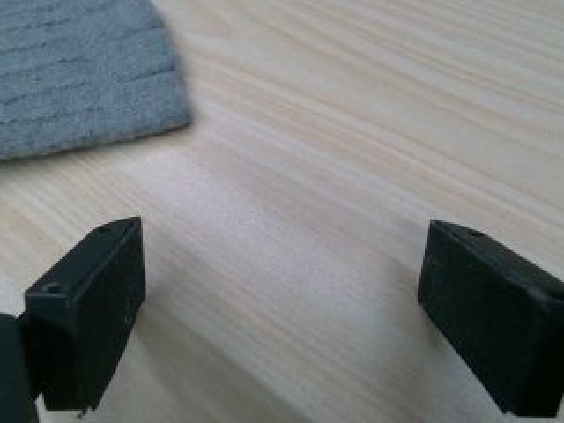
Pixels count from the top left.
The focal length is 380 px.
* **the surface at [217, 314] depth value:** 10 centimetres
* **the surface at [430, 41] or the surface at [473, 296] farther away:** the surface at [430, 41]
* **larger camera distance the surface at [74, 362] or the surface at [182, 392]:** the surface at [182, 392]
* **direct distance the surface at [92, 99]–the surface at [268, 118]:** 6 centimetres
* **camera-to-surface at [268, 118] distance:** 14 centimetres
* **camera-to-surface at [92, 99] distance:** 13 centimetres
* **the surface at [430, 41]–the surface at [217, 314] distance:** 14 centimetres
